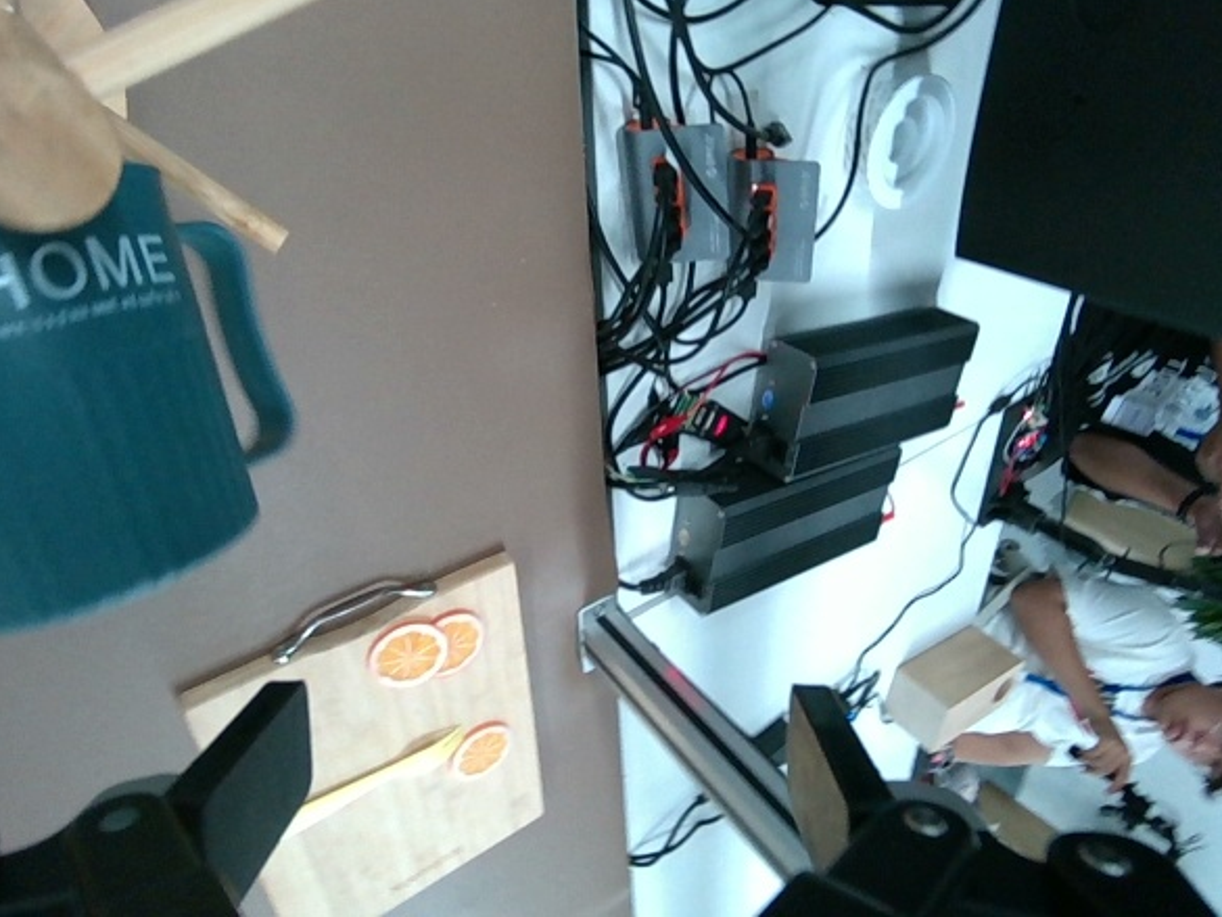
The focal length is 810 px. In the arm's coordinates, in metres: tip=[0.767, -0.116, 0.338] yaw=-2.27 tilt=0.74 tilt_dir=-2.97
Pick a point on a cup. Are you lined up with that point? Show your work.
Cup: pixel (84, 456)
Spot straight below the gripper: (185, 268)
Offset right in the image ≈ -0.059 m
Offset up in the image ≈ 0.067 m, after correcting for the viewing angle (in raw pixels, the point is below the landing spot)
Image right, in the arm's axes = (cos(yaw), sin(yaw)) = (cos(-2.27), sin(-2.27)) = (-0.644, -0.765)
Image up, in the arm's axes = (-sin(yaw), cos(yaw)) = (0.765, -0.644)
Move = offset right · image right + offset up · image up = -0.059 · (-0.644, -0.765) + 0.067 · (0.765, -0.644) = (0.089, 0.002) m
New position = tip + move = (0.767, -0.116) + (0.089, 0.002) = (0.856, -0.114) m
Distance to move = √(0.089² + 0.002²) = 0.089 m
Lined up (within 0.02 m)? 0.089 ≥ 0.02, so no
